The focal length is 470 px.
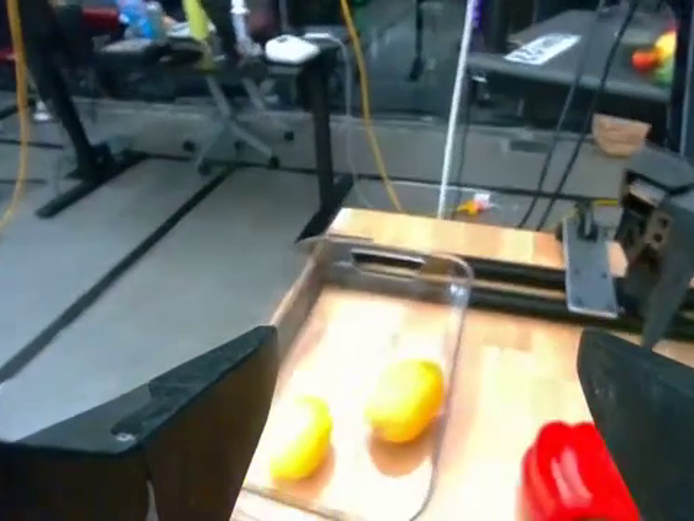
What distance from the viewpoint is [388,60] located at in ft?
10.927

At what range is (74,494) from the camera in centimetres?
4.9

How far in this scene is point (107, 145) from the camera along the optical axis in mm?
2919

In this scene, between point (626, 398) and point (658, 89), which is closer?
point (626, 398)

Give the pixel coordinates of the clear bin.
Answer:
[401, 264]

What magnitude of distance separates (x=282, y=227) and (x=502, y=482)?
1.950m

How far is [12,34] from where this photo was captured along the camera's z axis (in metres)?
1.754

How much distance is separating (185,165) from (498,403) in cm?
273.7

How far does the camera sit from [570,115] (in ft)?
2.433

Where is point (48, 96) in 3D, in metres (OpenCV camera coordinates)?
(-1.422, -0.786, 2.369)

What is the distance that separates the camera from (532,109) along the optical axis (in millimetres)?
783

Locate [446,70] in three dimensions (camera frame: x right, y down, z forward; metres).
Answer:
(0.703, -1.344, 3.260)

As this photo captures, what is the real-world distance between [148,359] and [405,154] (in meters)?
1.883

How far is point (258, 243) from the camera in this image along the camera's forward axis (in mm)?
2138

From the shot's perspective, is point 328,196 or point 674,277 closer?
point 674,277

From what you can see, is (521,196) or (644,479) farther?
(521,196)

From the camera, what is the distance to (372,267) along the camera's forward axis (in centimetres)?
54.9

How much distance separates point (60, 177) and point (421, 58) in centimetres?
239.7
